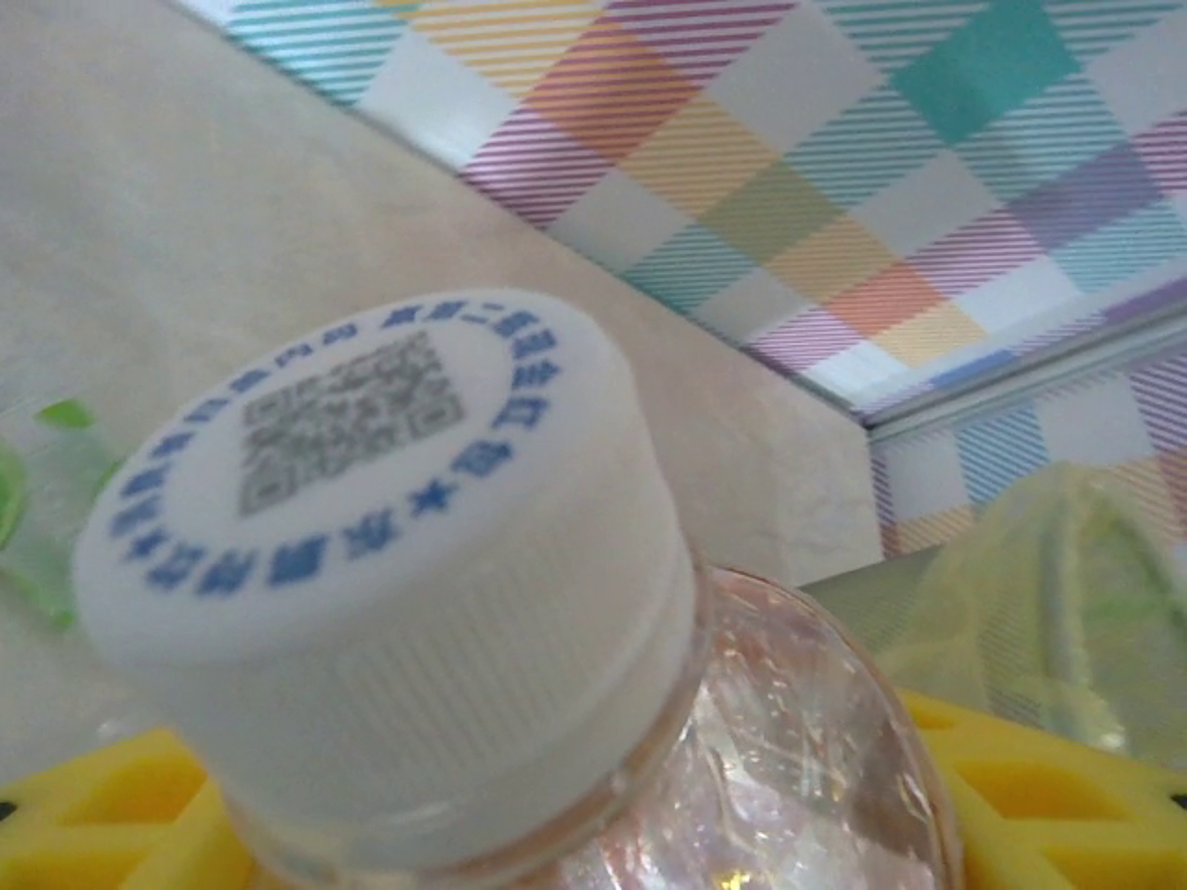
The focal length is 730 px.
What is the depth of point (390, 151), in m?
0.516
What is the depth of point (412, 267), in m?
0.494
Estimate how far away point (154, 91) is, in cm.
41.4
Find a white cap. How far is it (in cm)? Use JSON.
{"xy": [390, 570], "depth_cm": 4.5}
